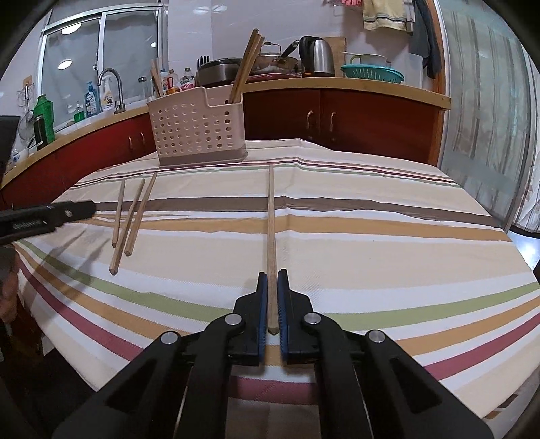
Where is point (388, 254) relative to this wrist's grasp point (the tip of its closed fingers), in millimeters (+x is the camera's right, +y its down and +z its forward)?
(94, -15, 18)

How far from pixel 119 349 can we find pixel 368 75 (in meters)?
1.038

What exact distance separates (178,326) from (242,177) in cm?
22.4

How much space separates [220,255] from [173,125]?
29.9cm

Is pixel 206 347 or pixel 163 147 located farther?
pixel 163 147

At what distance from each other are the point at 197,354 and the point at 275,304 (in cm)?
6.4

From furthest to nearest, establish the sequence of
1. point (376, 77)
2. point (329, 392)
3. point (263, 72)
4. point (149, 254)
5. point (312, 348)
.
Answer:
point (263, 72) → point (376, 77) → point (149, 254) → point (312, 348) → point (329, 392)

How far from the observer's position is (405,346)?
84mm

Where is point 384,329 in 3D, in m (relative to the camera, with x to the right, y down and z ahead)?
(0.066, 0.059, 0.097)

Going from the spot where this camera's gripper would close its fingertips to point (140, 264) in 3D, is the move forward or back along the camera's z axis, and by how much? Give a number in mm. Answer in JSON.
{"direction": "forward", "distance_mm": 21}

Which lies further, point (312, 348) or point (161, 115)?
point (161, 115)

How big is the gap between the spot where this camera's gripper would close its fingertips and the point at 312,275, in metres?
0.028

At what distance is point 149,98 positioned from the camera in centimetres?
104.9

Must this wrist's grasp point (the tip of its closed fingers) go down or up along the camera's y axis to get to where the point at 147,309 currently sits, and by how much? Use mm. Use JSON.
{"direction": "down", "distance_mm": 19}

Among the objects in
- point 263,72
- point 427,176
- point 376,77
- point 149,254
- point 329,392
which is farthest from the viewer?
point 263,72

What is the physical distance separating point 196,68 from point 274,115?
3.345 feet

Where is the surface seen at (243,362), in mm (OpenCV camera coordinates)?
(-10, 50, 65)

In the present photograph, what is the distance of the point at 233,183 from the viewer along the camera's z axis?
27.2cm

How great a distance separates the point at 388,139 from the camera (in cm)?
51.7

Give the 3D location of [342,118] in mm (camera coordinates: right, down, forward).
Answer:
(229, -351, 574)

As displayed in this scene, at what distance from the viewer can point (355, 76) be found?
0.685 meters

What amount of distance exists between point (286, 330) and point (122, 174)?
1.691 ft

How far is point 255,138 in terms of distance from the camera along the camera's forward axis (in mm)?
830

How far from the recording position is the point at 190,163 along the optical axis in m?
0.360

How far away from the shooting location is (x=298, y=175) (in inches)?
11.10

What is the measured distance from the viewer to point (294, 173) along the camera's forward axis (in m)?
0.287

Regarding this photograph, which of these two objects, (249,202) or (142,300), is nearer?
(142,300)
